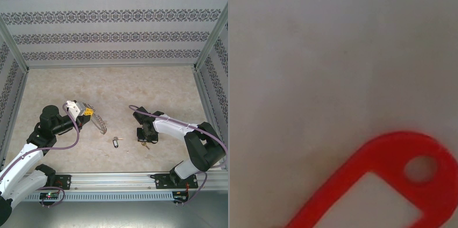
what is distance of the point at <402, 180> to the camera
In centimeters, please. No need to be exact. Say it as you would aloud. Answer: nine centimetres
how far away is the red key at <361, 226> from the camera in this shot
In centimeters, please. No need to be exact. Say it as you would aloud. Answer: nine centimetres
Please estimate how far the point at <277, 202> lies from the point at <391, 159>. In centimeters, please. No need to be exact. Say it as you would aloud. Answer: two centimetres
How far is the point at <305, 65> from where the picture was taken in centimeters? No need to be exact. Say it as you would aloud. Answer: eight centimetres
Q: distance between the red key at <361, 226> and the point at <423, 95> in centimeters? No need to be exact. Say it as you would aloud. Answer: three centimetres
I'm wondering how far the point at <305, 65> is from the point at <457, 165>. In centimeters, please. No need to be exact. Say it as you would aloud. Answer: three centimetres
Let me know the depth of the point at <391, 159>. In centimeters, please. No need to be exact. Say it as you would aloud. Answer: nine centimetres
